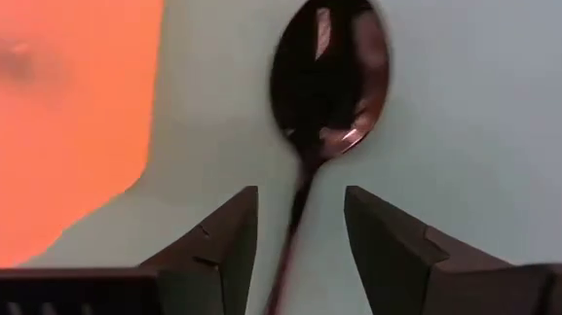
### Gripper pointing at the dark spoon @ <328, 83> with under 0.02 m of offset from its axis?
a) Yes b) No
b

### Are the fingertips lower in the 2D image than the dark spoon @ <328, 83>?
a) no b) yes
b

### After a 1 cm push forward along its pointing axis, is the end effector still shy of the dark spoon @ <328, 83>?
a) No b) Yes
b

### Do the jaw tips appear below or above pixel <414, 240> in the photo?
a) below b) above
b

